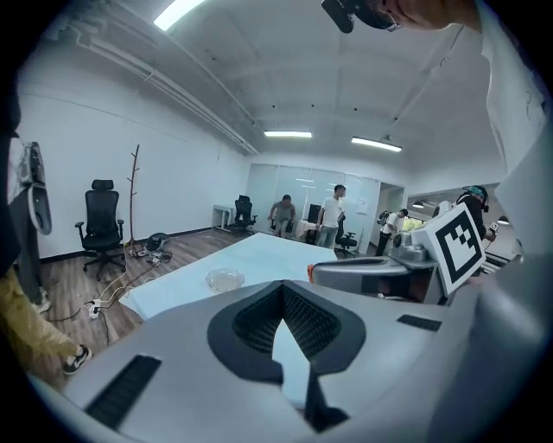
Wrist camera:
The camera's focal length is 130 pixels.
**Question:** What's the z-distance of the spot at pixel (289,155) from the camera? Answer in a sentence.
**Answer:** The spot at pixel (289,155) lies at roughly 13.0 ft from the camera.

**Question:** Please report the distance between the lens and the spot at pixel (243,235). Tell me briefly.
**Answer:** The spot at pixel (243,235) sits 11.6 ft from the camera.

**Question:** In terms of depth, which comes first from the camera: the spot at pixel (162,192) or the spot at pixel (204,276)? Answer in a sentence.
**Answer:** Out of the spot at pixel (162,192) and the spot at pixel (204,276), closest to the camera is the spot at pixel (204,276).

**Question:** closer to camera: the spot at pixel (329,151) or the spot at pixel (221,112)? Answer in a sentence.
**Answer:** When the spot at pixel (329,151) and the spot at pixel (221,112) are compared by distance to the camera, the closer is the spot at pixel (221,112).

